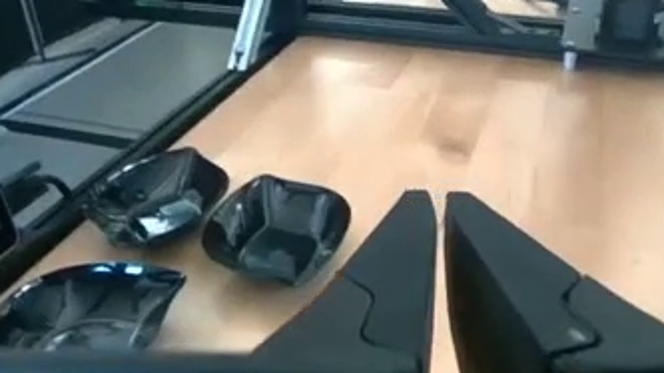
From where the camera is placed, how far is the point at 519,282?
74 millimetres

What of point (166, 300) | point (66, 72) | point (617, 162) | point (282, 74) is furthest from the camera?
point (66, 72)

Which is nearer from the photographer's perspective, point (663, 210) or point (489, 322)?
point (489, 322)

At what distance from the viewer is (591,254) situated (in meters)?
0.394

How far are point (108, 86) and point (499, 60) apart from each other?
2207 mm

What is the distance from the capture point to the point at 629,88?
570 mm

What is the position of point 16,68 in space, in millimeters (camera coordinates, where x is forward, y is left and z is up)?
(2728, 1305, 494)

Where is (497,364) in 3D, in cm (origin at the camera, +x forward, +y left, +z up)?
(7.8, -2.0, -2.1)

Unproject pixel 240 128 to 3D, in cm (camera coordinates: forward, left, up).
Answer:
(54.5, 7.5, 4.9)

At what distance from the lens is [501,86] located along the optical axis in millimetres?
588

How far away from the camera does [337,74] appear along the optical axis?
2.059ft

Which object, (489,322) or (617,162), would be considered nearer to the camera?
(489,322)

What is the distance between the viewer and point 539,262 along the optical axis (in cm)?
7.8

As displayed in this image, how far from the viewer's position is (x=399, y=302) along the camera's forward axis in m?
0.069

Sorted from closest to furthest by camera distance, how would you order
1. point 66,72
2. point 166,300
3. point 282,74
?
point 166,300 → point 282,74 → point 66,72

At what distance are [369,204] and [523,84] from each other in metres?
0.230

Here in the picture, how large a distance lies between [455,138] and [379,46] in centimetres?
20.5

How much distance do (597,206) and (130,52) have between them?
2.685 m

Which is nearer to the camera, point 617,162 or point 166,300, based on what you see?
point 166,300

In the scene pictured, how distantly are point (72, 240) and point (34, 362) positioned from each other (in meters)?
0.421

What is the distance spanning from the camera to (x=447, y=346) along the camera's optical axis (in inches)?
13.96

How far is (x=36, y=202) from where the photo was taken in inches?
16.91

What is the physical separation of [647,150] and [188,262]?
13.69 inches
